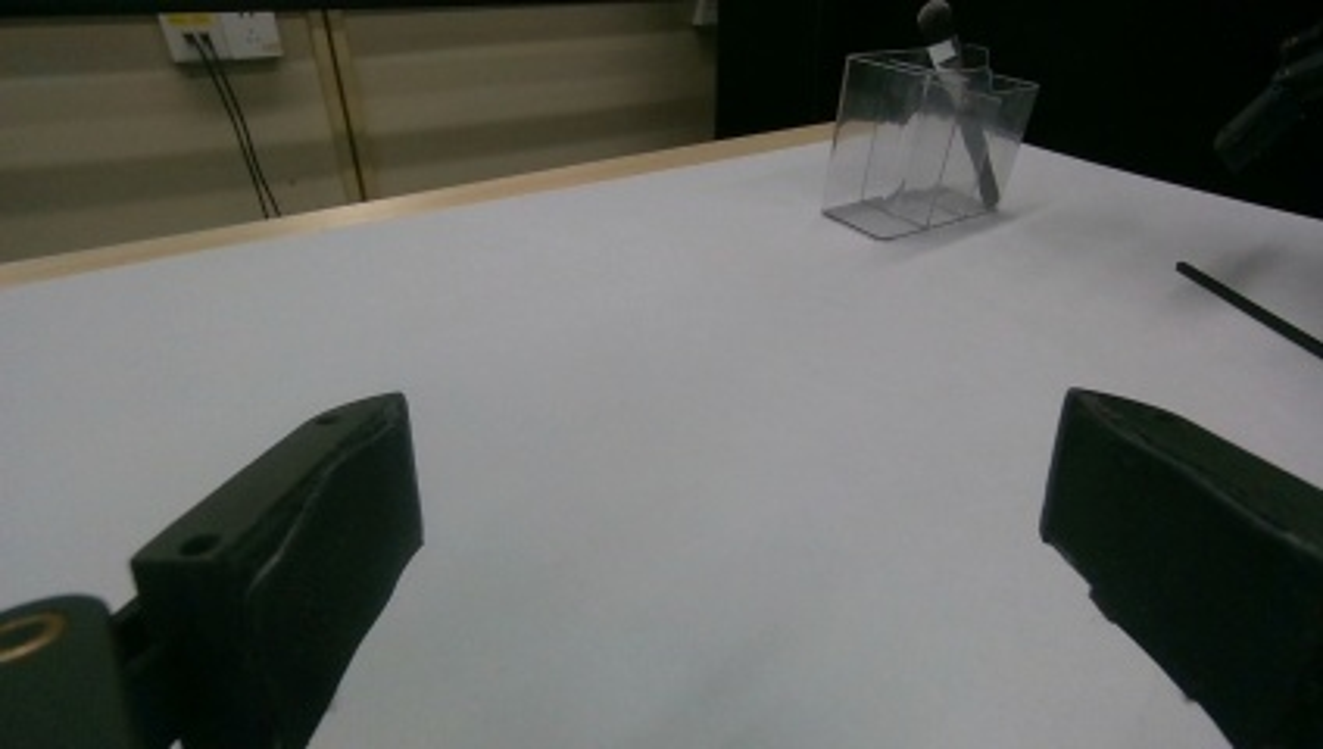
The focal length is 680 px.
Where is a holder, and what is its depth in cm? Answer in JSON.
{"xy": [931, 123], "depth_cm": 39.3}
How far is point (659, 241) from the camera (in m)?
0.412
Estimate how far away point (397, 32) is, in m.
1.338
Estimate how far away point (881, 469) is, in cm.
25.1
